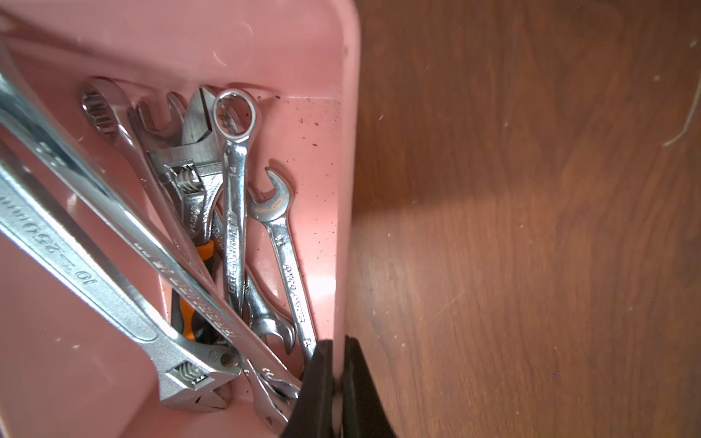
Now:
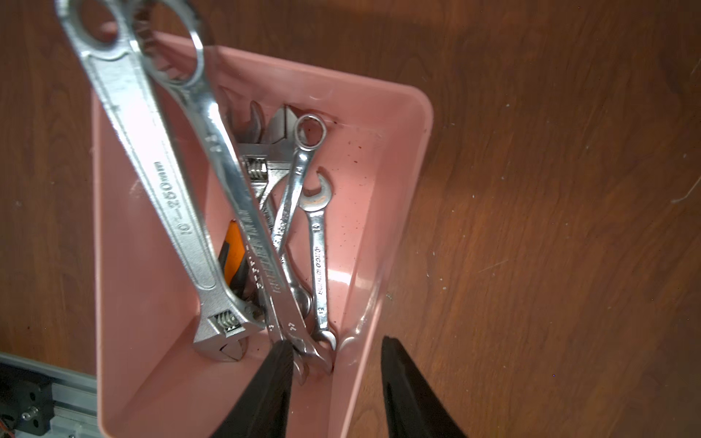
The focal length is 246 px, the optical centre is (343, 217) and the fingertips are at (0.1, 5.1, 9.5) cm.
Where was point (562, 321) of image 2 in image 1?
[569, 341]
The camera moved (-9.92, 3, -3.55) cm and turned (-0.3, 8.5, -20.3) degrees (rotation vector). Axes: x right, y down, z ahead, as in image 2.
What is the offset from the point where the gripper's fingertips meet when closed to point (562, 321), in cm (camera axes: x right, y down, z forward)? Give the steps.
Same point in image 1: (569, 341)
Lens distortion: small
Corrected for the turn = (569, 341) rotated by (0.3, -8.5, 20.3) degrees = (461, 385)
Disparity in x = 461 - 562 = -101 px
Pixels from centre = 461 - 343 = 118 px
Depth = (focal length × move right - pixels from centre × move ahead) / disparity = (246 × (-9.92) - 118 × (-3.55)) / (-101) = (-2440.32 - (-418.9)) / (-101) = -2021.42 / (-101) = 20.0 cm
Right of the camera ≈ 17.9 cm
Down from the camera ≈ 7.9 cm
From the fingertips = (right, down, depth) - fingertips = (17.9, 7.9, 20.0) - (0.1, 5.1, 9.5) = (17.8, 2.8, 10.5) cm
Would closing now pinch that exact spot? no
